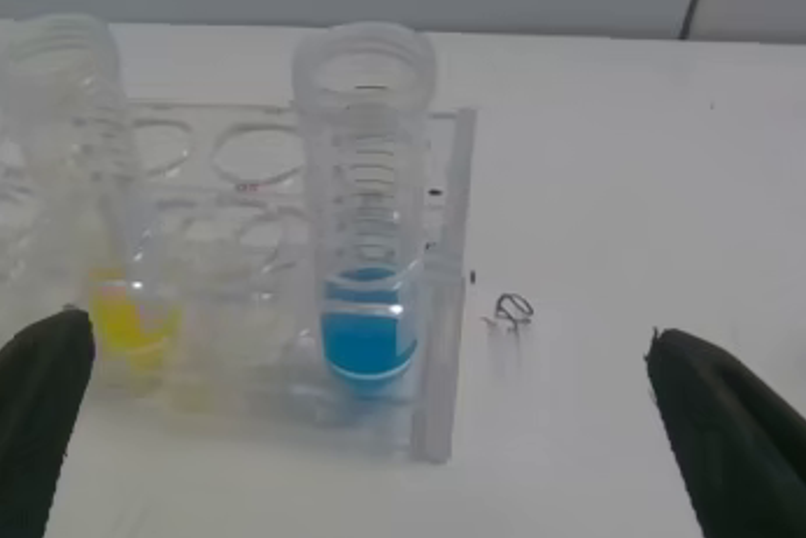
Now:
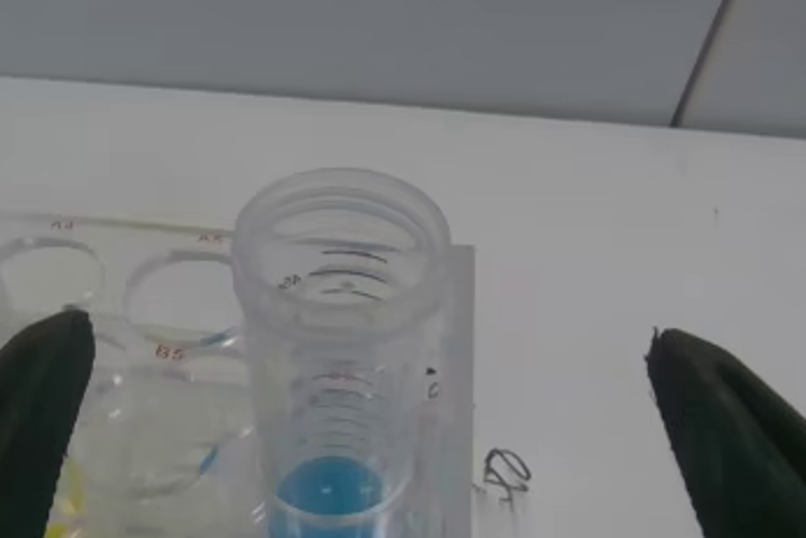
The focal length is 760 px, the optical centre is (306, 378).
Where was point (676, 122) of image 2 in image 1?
[684, 35]
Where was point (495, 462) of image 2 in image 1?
[504, 303]
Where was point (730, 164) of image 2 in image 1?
[728, 66]
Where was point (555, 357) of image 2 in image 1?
[559, 225]
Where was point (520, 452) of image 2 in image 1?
[526, 296]
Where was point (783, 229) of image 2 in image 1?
[772, 119]
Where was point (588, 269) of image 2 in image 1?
[592, 156]
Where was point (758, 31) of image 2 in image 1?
out of view
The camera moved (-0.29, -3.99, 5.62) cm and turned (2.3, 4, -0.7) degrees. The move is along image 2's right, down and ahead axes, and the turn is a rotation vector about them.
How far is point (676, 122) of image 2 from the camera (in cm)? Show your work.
Match in image 1: (684, 35)
Lens distortion: small
With the camera's turn undone = (684, 35) rotated by (-2.3, -4, 0.7) degrees = (618, 85)
Shift in x = 618 - 676 = -58 px
Pixels from centre = 618 - 306 = 312 px
Depth = (focal length * move right - pixels from centre * move ahead) / shift = (760 * (-0.29) - 312 * 5.62) / (-58) = (-220.4 - 1753.44) / (-58) = -1973.84 / (-58) = 34.0 cm
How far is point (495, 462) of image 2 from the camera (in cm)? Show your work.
Match in image 1: (504, 303)
Lens distortion: small
With the camera's turn undone = (504, 303) rotated by (-2.3, -4, 0.7) degrees = (448, 337)
Shift in y = 337 - 462 = -125 px
Pixels from centre = 337 - 378 = -41 px
Depth = (focal length * move down - pixels from centre * move ahead) / shift = (760 * (-3.99) - (-41) * 5.62) / (-125) = (-3032.4 - (-230.42)) / (-125) = -2801.98 / (-125) = 22.4 cm
